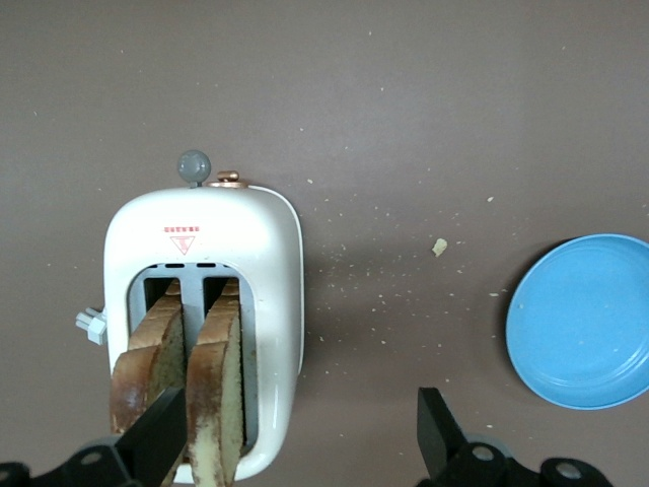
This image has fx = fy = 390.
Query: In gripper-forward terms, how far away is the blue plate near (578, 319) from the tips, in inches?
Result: ~10.8 in
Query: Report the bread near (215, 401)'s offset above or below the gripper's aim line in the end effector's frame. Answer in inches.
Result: Down 1.0 in
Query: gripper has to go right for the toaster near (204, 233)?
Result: No
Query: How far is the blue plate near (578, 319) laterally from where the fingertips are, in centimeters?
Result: Right 29.3 cm
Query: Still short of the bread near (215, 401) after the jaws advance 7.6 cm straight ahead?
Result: No
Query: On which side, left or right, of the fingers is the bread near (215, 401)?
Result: Left
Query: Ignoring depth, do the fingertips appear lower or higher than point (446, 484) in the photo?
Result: Higher
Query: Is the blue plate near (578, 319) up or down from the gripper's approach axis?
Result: Down
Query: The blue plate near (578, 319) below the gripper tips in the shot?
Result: No
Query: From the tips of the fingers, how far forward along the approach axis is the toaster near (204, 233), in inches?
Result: ~4.1 in
